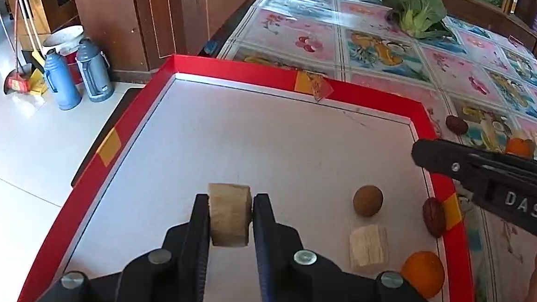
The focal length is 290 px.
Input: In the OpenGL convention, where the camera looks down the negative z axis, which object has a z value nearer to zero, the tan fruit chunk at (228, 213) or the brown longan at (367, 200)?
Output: The tan fruit chunk
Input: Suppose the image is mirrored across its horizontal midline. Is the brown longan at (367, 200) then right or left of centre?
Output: Right
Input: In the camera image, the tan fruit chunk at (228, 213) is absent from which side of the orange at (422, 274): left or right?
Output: Right
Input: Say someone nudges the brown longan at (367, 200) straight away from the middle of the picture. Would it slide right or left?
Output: Right
